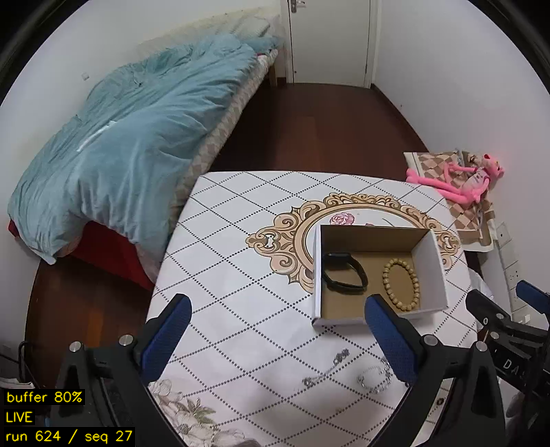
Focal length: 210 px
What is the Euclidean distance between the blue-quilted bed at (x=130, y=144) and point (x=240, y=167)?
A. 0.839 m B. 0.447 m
A
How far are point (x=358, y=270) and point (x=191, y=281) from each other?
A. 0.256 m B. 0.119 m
A
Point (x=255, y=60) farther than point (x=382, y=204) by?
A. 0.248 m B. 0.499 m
B
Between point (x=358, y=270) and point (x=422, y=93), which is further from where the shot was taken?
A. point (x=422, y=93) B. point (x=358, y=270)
A
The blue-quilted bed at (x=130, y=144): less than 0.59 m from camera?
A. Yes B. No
A
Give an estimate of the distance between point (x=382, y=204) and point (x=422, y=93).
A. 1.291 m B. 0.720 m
A
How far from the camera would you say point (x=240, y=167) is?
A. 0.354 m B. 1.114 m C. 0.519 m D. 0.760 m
B
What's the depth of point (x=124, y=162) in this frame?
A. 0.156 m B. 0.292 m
B
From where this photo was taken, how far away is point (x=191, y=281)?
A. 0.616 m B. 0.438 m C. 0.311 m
C
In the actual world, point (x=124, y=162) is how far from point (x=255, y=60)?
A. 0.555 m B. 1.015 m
B
